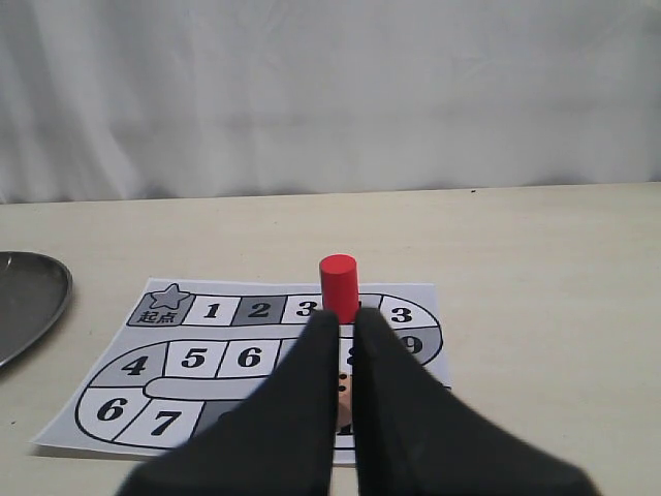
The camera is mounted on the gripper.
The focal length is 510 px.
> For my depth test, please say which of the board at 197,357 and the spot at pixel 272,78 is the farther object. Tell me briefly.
The spot at pixel 272,78 is more distant.
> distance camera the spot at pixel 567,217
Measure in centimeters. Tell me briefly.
I'd say 62.5cm.
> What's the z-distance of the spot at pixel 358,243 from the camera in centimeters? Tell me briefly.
About 59.7cm.
